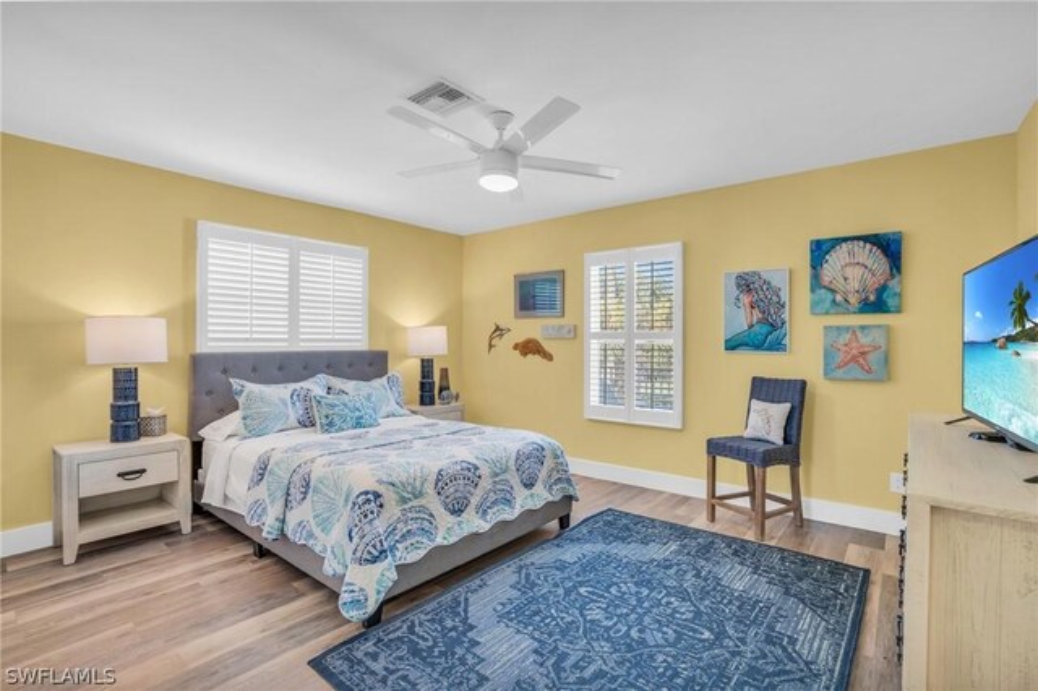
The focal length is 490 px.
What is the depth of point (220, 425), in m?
3.629
